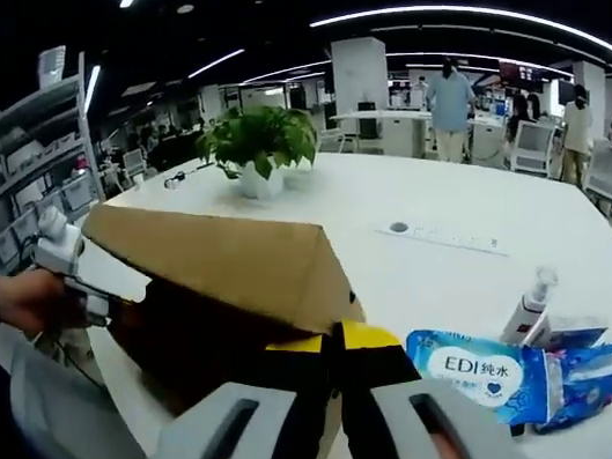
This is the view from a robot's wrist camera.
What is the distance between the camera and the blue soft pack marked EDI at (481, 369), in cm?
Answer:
approx. 16.6 cm
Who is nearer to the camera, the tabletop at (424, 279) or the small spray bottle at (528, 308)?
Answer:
the small spray bottle
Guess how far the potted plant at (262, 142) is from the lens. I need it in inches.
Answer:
approx. 24.9 in
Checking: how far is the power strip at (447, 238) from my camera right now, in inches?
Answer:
approx. 16.8 in
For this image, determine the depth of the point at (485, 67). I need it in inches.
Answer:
approx. 139.0 in
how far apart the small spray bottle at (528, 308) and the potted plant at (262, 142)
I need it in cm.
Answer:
approx. 66.8 cm
